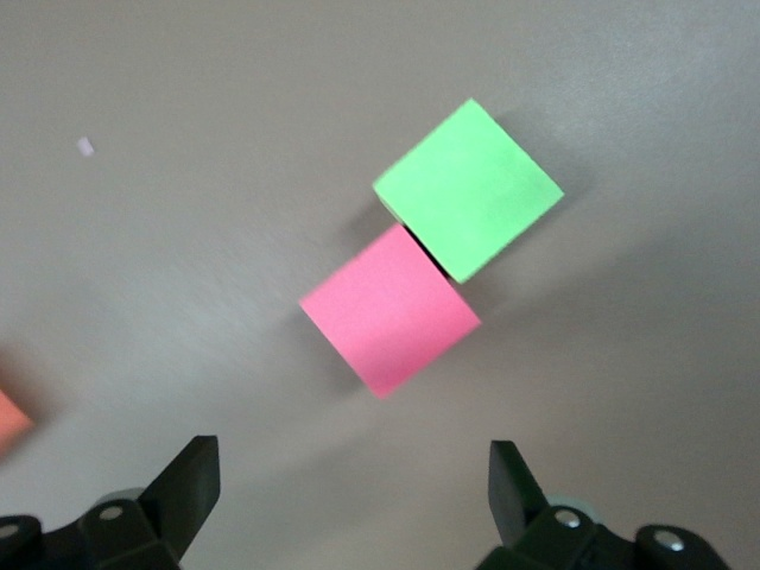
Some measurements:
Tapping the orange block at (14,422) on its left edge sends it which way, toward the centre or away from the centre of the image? Toward the centre
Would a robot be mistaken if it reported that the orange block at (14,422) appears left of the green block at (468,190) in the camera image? No
